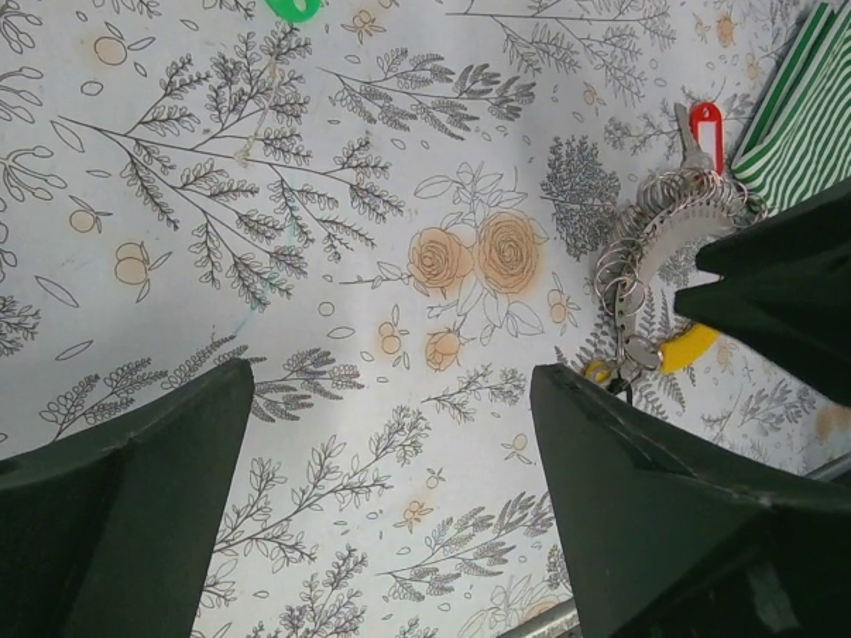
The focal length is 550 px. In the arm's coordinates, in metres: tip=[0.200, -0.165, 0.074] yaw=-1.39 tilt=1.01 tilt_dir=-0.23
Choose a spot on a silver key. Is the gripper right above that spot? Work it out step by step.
Silver key: at (696, 158)
Where the gripper would land: (298, 357)
Gap right in the picture ≈ 0.253 m
Gap up in the picture ≈ 0.111 m
Picture right, in the arm's axes = (cos(yaw), sin(yaw)) = (cos(-1.39), sin(-1.39)) = (0.180, -0.984)
Picture up, in the arm's axes = (-sin(yaw), cos(yaw)) = (0.984, 0.180)
Move = gap right * picture right + gap up * picture up = 0.253 * (0.180, -0.984) + 0.111 * (0.984, 0.180) = (0.155, -0.229) m
New position = tip + move = (0.200, -0.165) + (0.155, -0.229) = (0.355, -0.394) m
Distance to move = sqrt(0.155^2 + (-0.229)^2) = 0.277 m
Lined up (within 0.02 m)? 0.277 >= 0.02, so no
